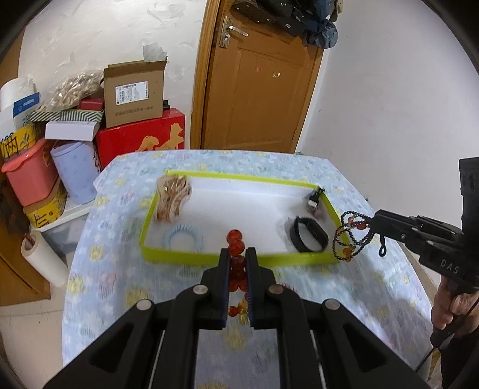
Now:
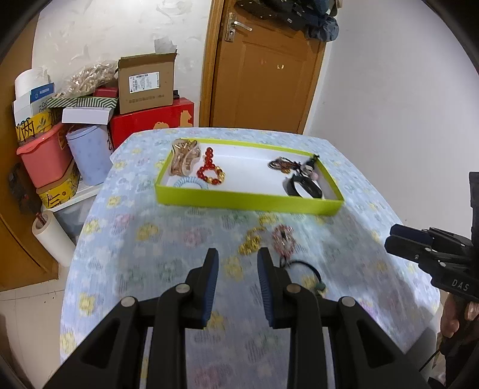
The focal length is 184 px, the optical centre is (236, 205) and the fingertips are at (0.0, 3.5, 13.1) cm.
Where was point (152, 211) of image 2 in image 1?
[139, 270]
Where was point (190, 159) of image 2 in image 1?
[179, 201]
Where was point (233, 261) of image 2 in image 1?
[233, 332]
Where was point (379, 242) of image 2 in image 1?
[383, 284]
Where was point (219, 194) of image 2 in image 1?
[213, 255]
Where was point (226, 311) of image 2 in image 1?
[228, 382]
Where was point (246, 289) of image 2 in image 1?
[247, 360]
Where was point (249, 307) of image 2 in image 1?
[251, 376]
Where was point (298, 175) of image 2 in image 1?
[302, 217]
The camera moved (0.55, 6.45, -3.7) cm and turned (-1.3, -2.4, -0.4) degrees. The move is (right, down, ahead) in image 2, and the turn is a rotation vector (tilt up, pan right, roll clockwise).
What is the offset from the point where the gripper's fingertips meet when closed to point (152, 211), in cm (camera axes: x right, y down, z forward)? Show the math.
In image 1: (139, 270)
Lens distortion: too large to triangulate
Depth by eye ≈ 23.0 cm
Right of the camera ≈ -11.3 cm
Down from the camera ≈ 0.8 cm
Offset = (right, down, depth) - fingertips = (-11.3, 0.8, 23.0) - (0.0, 3.5, 13.1) = (-11.3, -2.7, 9.9) cm
Between the fingers? no
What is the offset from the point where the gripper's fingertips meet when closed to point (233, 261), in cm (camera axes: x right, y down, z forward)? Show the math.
In image 1: (233, 332)
Lens distortion: too large to triangulate
Depth by eye ≈ 19.5 cm
Right of the camera ≈ -0.4 cm
Down from the camera ≈ 6.2 cm
Offset = (right, down, depth) - fingertips = (-0.4, 6.2, 19.5) - (0.0, 3.5, 13.1) = (-0.4, 2.7, 6.4) cm
Between the fingers? no
